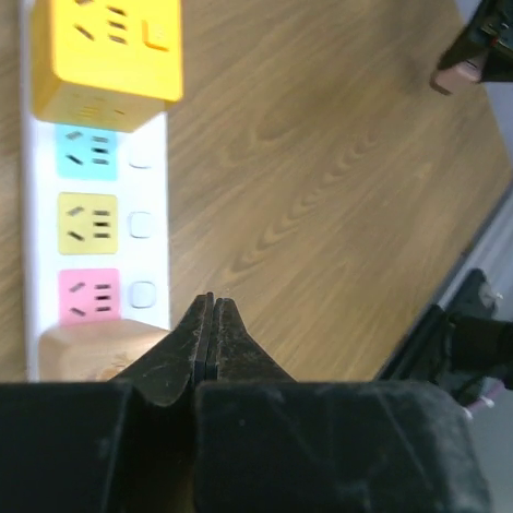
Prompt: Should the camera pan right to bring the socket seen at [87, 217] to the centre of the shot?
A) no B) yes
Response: A

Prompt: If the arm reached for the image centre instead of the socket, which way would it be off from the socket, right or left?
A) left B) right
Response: B

